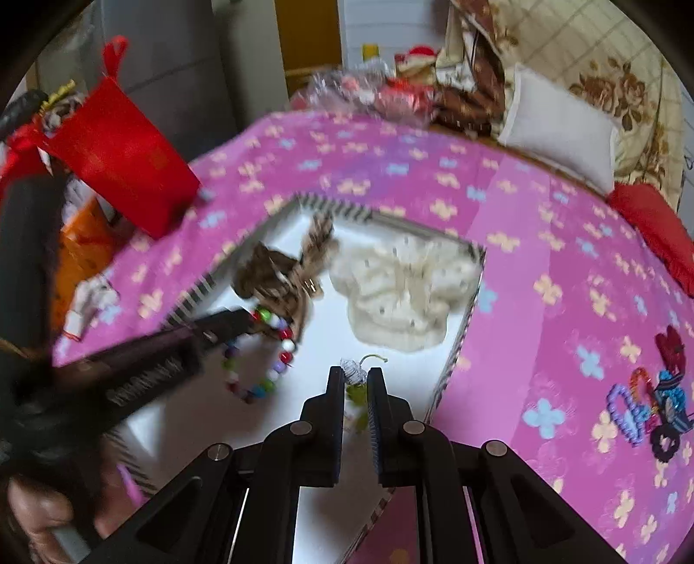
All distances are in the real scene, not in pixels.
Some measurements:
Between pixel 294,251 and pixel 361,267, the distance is 0.10 m.
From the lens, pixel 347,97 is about 0.65 m away.
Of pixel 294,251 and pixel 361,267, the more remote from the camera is pixel 294,251.
